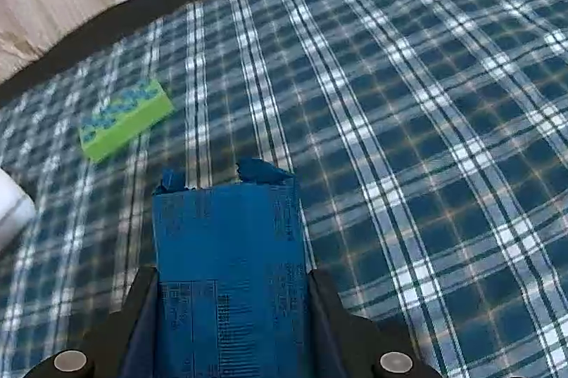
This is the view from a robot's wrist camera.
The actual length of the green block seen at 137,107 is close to 6.0 centimetres.
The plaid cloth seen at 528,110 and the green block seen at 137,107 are 20.6 centimetres apart.
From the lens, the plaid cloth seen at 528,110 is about 14.5 centimetres away.
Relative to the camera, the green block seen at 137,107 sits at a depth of 25.1 centimetres.
